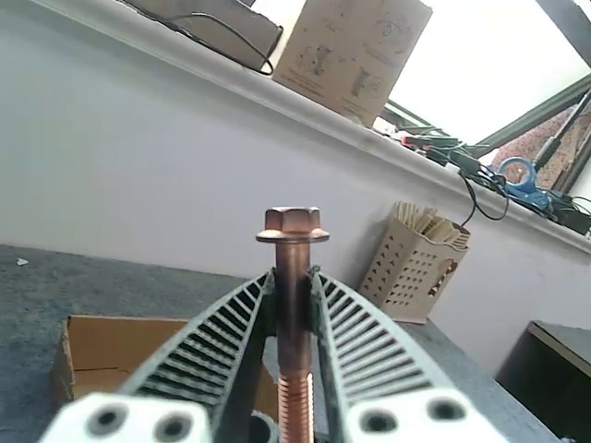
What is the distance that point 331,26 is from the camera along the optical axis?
50.2cm

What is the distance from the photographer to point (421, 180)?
26.17 inches

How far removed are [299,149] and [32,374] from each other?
364mm

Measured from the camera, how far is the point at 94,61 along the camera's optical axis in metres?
0.386

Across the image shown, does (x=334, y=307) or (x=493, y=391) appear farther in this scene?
(x=493, y=391)

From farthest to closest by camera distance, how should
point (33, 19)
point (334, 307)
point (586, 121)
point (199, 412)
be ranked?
point (586, 121), point (33, 19), point (334, 307), point (199, 412)

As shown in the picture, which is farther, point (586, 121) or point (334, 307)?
point (586, 121)

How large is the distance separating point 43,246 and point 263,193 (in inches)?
9.93

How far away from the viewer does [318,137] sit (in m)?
0.538

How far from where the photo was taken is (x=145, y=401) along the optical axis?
3.04 inches

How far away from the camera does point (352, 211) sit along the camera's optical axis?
2.055 ft

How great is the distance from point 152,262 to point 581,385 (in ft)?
3.511

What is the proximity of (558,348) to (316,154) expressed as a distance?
832 millimetres

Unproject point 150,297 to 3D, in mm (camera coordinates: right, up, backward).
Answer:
(-155, -82, -447)

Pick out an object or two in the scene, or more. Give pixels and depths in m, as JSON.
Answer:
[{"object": "copper bolt", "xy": [292, 309], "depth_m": 0.127}]

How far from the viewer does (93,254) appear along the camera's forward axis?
1.539ft

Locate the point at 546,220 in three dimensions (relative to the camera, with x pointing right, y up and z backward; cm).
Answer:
(48.5, 0.3, -81.1)

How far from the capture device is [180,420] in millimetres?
74
